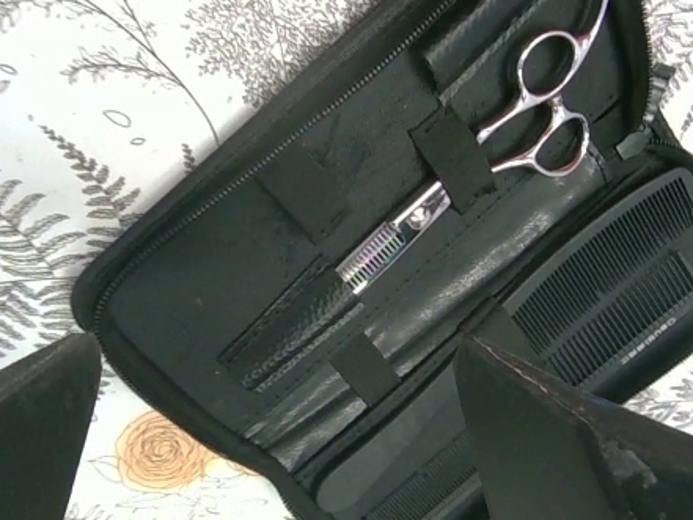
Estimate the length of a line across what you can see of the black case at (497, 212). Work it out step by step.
Actual span ~ 21.5 cm
Edges: (224, 454), (651, 76)
Span in pixels = sqrt((651 - 224)**2 + (454 - 76)**2) = 570 px
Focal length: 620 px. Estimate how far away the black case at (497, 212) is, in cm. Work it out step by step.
Depth = focal length * actual span / span in pixels = 620 * 21.5 / 570 = 23.4 cm
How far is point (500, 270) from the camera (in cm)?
24.7
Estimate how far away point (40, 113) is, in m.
0.185
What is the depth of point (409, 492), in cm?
26.8
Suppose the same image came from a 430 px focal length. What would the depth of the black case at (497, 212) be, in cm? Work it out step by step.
Depth = focal length * actual span / span in pixels = 430 * 21.5 / 570 = 16.2 cm
